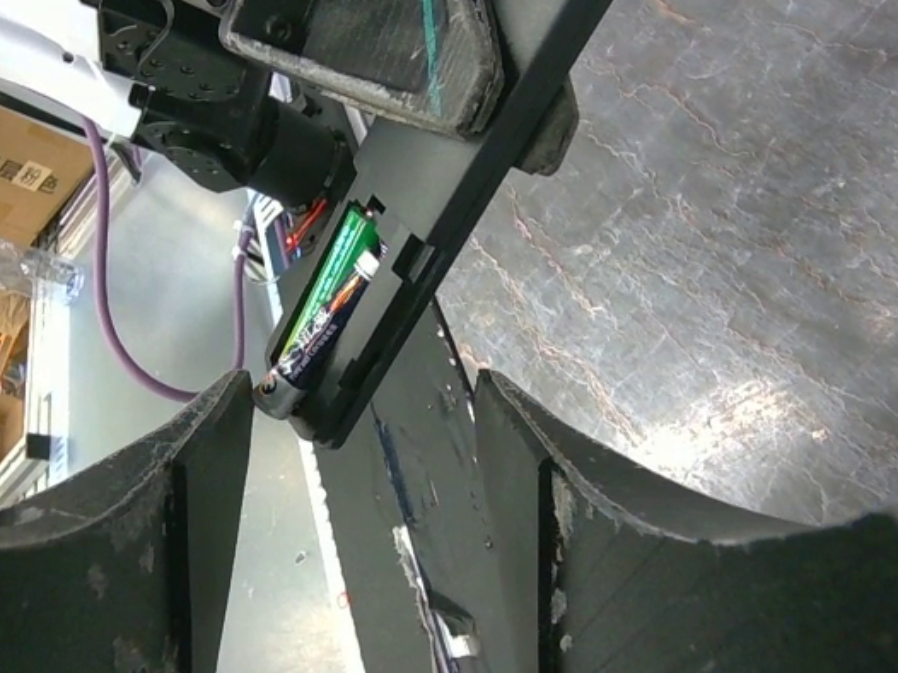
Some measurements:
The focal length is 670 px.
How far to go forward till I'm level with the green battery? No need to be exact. That'd be 20 millimeters.
